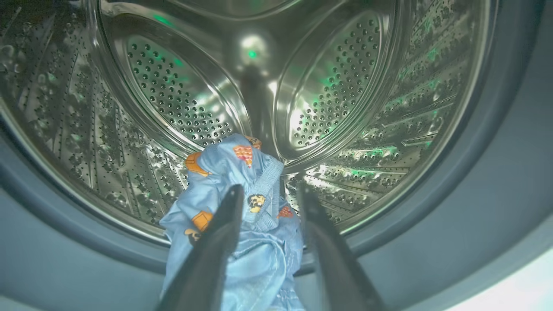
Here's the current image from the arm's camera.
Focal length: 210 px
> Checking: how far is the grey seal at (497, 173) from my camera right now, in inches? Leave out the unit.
4.4
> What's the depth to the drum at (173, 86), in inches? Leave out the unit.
15.5
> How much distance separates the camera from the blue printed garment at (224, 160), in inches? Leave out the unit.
7.6
